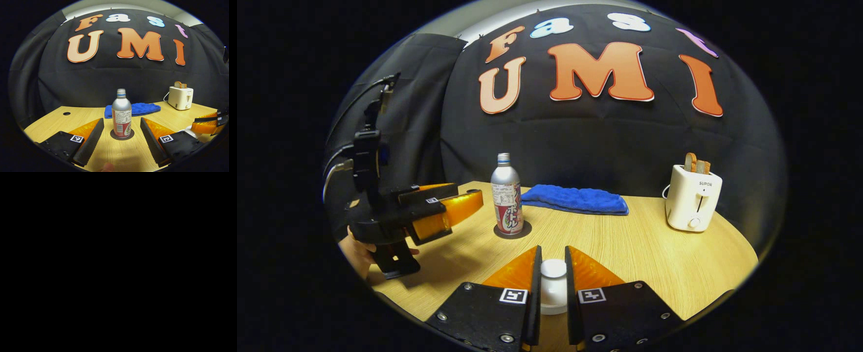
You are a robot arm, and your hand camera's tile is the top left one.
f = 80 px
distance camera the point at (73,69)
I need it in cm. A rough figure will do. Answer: 49 cm
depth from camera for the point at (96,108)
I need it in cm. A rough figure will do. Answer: 52 cm
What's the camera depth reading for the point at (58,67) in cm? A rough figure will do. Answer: 48 cm
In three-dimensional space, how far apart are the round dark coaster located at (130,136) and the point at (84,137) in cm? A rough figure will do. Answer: 20 cm
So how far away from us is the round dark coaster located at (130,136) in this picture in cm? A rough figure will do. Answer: 20 cm
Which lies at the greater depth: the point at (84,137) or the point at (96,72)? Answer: the point at (96,72)
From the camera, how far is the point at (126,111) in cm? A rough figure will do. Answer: 19 cm
